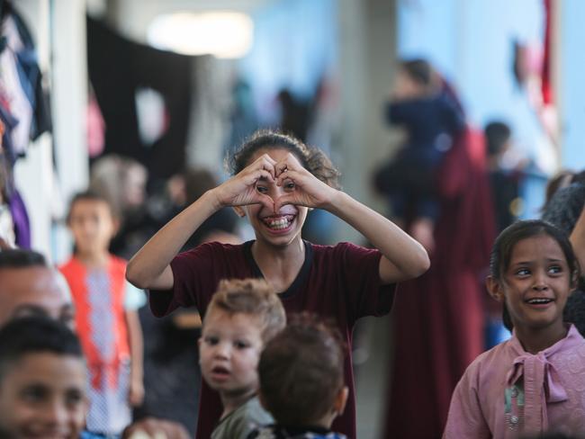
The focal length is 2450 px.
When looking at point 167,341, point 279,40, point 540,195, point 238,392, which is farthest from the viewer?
point 279,40

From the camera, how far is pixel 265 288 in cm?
636

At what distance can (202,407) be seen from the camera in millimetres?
6748

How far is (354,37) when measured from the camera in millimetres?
26061

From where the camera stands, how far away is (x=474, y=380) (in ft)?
22.8

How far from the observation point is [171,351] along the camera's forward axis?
12365mm

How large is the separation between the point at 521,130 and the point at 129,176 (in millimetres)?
2523

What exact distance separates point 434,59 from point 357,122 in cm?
809

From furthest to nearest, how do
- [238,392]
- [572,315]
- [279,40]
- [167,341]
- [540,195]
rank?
[279,40]
[540,195]
[167,341]
[572,315]
[238,392]

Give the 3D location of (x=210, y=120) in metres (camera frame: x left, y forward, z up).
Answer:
(0.56, 16.82, 0.68)

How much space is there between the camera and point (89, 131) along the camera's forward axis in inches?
614

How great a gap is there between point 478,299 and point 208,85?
2429mm

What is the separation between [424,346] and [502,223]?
3.09ft

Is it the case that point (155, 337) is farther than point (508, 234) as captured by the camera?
Yes

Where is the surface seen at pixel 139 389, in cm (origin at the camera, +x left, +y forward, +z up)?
(70, 1133, -78)

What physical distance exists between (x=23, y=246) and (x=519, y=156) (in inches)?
300

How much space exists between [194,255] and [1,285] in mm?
1118

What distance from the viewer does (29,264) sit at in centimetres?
604

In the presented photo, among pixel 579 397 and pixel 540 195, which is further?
pixel 540 195

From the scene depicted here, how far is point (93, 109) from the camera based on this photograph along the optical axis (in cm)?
1547

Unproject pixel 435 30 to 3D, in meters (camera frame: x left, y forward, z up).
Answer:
(-1.09, 18.68, 1.44)

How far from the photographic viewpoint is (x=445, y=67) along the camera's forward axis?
60.2 ft

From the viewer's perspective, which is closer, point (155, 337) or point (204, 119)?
point (155, 337)
